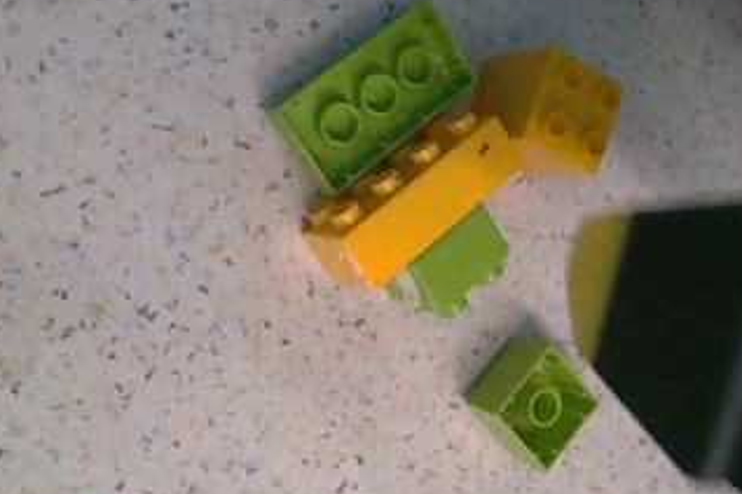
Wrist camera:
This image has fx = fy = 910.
The yellow-orange lego at (368, 230) stays where it is. Does the larger light green plastic brick at (368, 106) need to move up or down in the image to get there?

down

Is a finger opening of 0.06 m too small for the larger light green plastic brick at (368, 106)? Reply YES or NO.

NO

if the fingers only open to 0.01 m, is the yellow-orange lego at (368, 230) too wide for them? Reply YES or NO.

YES

